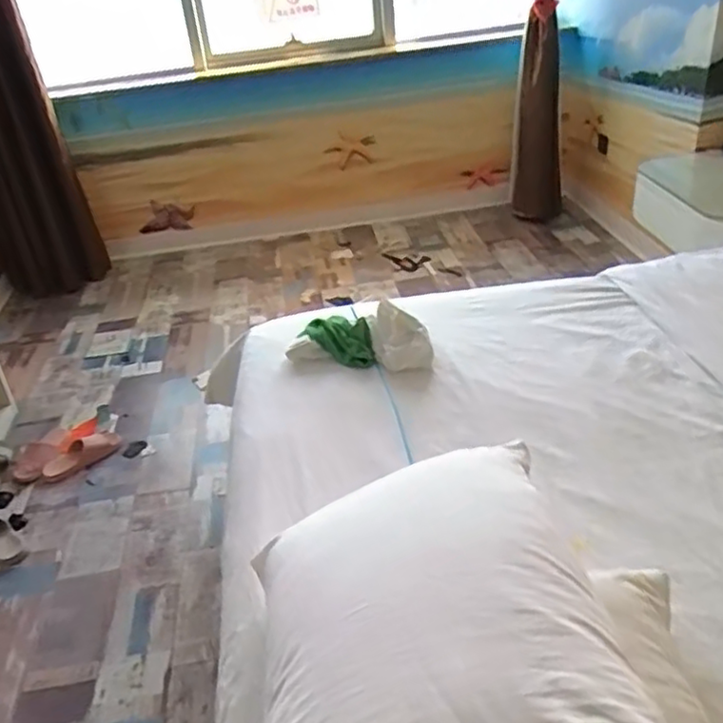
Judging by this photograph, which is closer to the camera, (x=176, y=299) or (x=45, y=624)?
(x=45, y=624)

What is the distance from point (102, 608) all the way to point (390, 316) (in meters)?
0.932

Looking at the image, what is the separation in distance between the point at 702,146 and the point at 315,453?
174.3 centimetres

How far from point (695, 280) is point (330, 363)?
88.5cm

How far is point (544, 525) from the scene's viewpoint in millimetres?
728

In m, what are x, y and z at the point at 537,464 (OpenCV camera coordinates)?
(0.299, 0.175, 1.159)

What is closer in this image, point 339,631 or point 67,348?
point 339,631

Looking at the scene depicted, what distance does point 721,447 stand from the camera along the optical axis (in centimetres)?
118.1

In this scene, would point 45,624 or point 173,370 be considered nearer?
point 45,624

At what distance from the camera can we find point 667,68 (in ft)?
7.356

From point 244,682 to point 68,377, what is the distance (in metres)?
1.610

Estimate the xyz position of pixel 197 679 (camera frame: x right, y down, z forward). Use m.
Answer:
(-0.338, 0.654, 1.392)

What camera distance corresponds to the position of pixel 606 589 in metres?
0.824

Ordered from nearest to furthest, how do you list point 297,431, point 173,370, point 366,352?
point 297,431
point 366,352
point 173,370

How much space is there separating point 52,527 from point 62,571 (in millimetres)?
167

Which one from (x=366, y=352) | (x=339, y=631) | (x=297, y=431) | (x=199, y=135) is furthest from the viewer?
(x=199, y=135)

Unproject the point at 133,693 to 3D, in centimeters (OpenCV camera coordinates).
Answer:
(-46.1, 67.1, 136.3)

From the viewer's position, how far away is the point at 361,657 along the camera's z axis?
588 mm

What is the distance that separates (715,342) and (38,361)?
210.7 cm

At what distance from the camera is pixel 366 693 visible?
55.0 centimetres

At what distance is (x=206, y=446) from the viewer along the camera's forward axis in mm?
1960

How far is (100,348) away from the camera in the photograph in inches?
94.52

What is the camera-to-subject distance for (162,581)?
1.585 m
